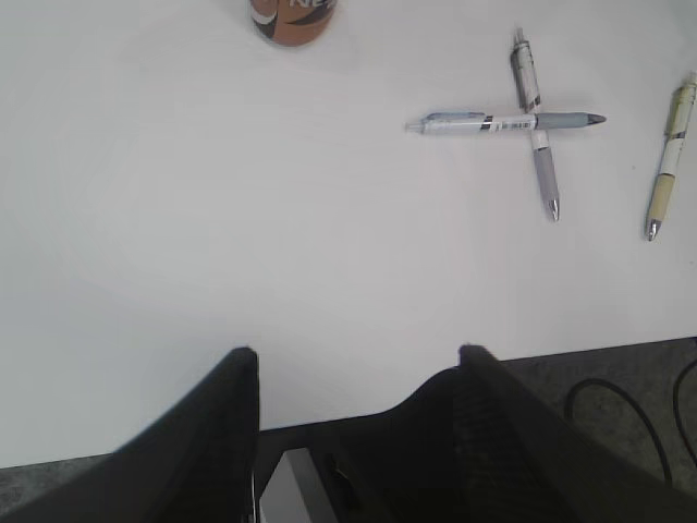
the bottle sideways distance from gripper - 4.0 centimetres left.
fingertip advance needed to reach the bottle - 26.1 centimetres.
